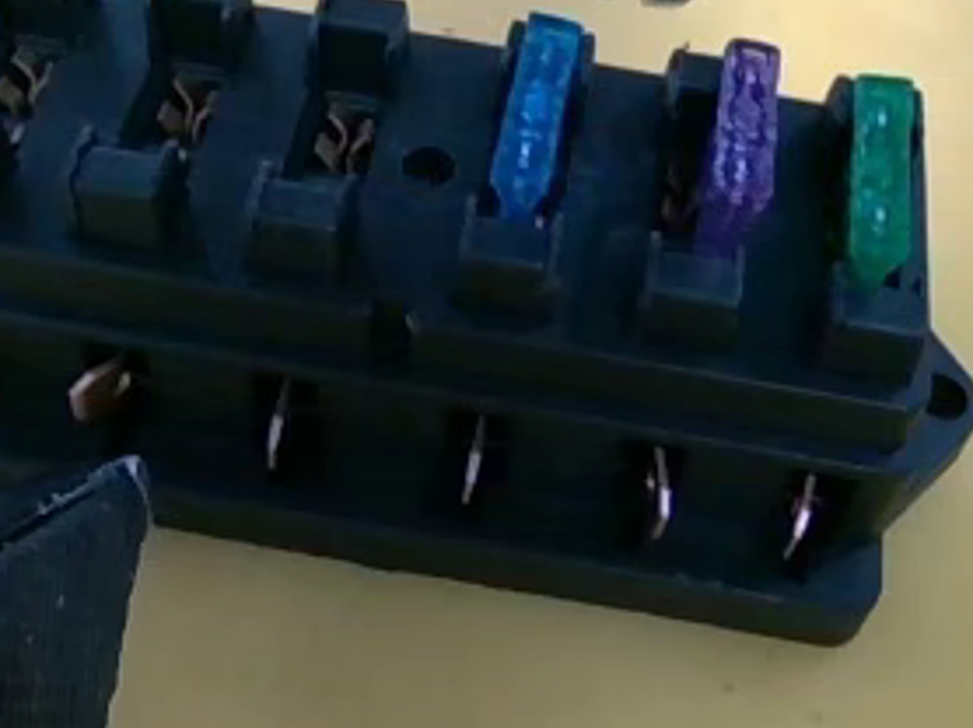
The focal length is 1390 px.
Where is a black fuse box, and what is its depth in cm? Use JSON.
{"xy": [187, 225], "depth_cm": 11.6}
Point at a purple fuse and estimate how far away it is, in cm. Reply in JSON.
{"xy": [740, 155], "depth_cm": 11.5}
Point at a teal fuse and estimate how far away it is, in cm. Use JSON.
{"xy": [530, 145], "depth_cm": 11.8}
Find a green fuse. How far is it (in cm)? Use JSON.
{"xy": [880, 180], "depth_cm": 11.8}
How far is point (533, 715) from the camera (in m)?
0.127
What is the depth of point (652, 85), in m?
0.130
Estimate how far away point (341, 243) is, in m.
0.112
